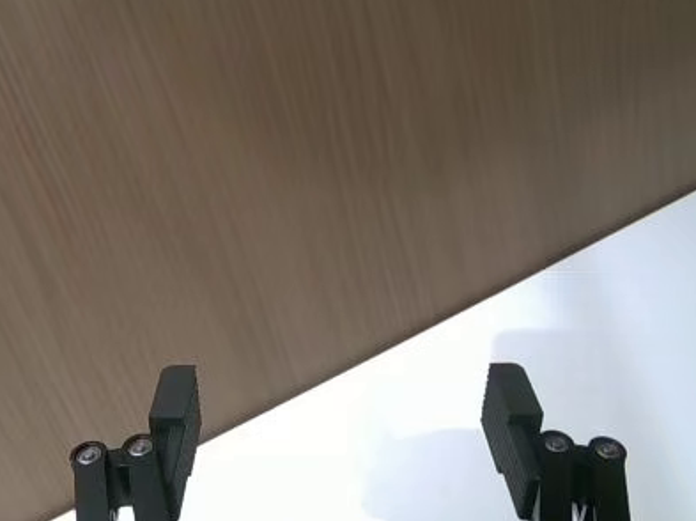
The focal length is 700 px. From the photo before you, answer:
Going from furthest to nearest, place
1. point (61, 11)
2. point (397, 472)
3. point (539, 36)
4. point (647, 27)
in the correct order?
point (647, 27) → point (539, 36) → point (397, 472) → point (61, 11)

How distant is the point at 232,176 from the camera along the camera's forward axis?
1.225ft

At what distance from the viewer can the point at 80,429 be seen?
0.379 m

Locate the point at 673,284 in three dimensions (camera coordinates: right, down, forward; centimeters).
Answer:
(20.4, 1.5, 44.5)

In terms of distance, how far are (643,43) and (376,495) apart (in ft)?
1.145

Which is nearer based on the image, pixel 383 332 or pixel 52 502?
pixel 52 502

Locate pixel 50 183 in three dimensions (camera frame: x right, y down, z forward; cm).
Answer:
(-14.5, -3.7, 33.1)

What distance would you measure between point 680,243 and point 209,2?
1.142 feet

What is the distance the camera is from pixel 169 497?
0.151 metres

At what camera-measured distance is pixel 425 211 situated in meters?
0.440

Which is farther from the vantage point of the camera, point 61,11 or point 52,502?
point 52,502

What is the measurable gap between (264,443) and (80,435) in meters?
0.103

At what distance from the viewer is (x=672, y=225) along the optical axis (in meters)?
0.506

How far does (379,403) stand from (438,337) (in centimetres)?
6.6

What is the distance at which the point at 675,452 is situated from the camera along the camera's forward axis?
0.332 meters

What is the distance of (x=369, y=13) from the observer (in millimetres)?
380

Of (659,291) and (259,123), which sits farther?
(659,291)

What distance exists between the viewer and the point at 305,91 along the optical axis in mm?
377

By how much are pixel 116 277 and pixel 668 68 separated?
401 mm

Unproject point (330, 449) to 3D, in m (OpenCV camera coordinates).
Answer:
(-0.010, 0.105, 0.391)

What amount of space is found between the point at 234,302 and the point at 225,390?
0.185ft

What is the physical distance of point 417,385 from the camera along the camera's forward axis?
0.421 metres

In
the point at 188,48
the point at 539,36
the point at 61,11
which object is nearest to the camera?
the point at 61,11
